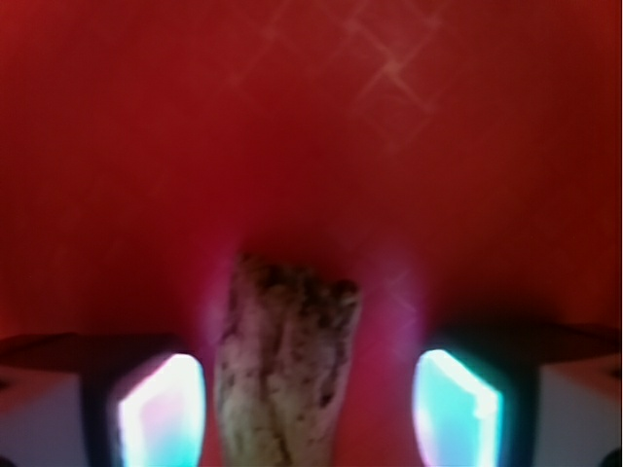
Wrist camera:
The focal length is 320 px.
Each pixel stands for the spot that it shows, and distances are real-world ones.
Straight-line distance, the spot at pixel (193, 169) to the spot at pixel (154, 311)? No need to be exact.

3 centimetres.

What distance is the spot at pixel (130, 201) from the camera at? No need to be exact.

7 centimetres.

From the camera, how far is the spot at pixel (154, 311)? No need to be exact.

7 centimetres.

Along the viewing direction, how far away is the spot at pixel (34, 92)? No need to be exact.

6 centimetres.

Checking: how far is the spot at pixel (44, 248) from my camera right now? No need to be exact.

7 centimetres.

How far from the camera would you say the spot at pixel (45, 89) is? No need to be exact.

6 centimetres.

